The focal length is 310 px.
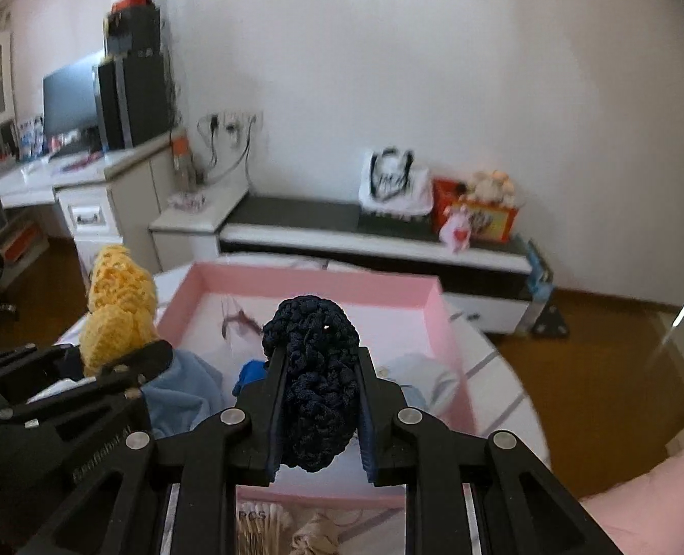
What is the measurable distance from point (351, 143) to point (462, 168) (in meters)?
0.465

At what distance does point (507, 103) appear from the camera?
0.984 meters

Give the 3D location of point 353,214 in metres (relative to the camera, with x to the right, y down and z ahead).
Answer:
(0.047, -0.243, 1.208)

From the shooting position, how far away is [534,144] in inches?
42.03

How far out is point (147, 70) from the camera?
0.812 metres

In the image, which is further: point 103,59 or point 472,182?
point 472,182

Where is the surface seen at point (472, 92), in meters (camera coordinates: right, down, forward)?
(0.514, -0.705, 0.980)

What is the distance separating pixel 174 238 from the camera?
3.357 feet

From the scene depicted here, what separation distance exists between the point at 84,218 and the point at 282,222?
2.449ft

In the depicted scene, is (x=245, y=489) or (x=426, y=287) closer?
(x=245, y=489)

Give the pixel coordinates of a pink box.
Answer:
(444,326)

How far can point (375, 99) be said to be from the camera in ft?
3.413

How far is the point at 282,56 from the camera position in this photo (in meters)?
0.948

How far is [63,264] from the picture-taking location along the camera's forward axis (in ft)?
4.648

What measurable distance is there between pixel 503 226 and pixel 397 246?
461 mm

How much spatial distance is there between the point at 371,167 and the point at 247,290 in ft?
2.958

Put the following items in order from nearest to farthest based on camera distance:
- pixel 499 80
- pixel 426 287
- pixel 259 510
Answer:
pixel 259 510
pixel 426 287
pixel 499 80

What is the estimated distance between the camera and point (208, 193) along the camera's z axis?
3.953 ft
